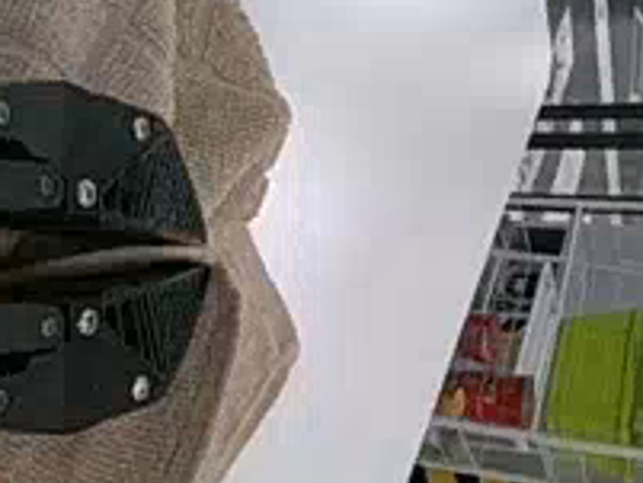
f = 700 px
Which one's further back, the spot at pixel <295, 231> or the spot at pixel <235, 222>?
The spot at pixel <295, 231>.
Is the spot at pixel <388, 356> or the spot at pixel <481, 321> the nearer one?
The spot at pixel <388, 356>.
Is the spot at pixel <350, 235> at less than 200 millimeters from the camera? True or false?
False.
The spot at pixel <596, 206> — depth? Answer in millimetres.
1821 millimeters.
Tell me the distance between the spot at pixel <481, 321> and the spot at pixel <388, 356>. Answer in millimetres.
1276 millimeters.
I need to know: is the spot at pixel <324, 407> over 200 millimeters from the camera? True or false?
True.
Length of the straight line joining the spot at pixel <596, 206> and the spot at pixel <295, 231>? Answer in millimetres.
1653 millimeters.
